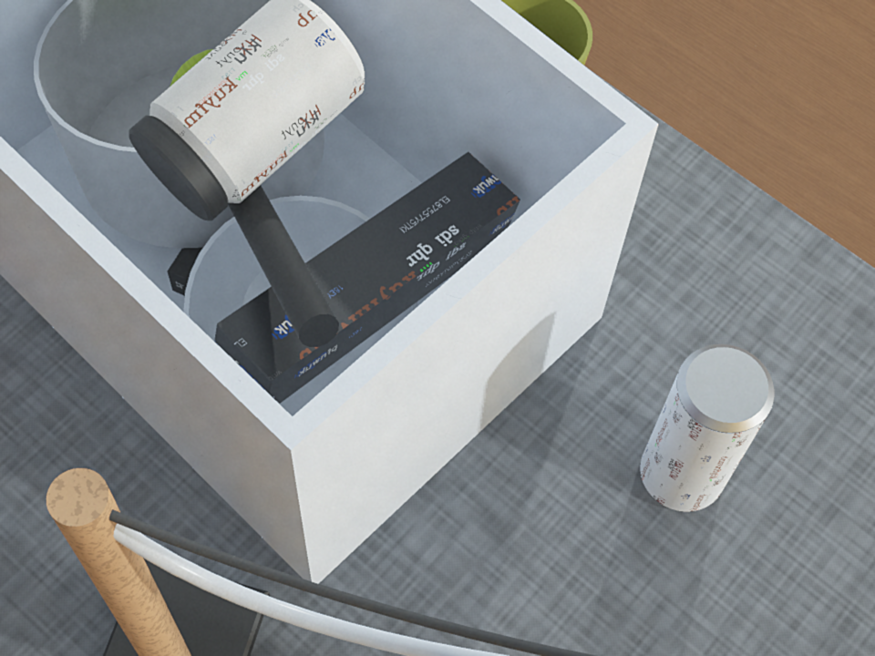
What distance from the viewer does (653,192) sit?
0.984 metres

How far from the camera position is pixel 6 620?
0.835m

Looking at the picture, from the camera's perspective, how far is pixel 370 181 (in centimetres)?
97.7

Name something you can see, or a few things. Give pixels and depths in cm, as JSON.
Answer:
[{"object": "can", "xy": [705, 426], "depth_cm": 76.4}, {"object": "box", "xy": [374, 274], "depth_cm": 80.5}]

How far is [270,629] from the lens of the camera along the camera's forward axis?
838 mm

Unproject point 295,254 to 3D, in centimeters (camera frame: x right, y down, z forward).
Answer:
(-7.5, -3.9, 75.5)

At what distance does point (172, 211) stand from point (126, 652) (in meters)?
0.264

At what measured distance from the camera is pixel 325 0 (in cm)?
90.4

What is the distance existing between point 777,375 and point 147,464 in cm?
40.6

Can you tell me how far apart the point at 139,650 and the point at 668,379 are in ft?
1.241

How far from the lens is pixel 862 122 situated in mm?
1893

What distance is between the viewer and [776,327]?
0.939m

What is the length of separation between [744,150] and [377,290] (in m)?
1.171

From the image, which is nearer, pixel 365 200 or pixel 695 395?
pixel 695 395

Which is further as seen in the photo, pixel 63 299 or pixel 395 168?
pixel 395 168

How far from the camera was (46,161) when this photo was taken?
3.202 ft

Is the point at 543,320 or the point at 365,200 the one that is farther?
the point at 365,200

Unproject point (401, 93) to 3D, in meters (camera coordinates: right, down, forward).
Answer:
(-0.023, -0.150, 0.911)
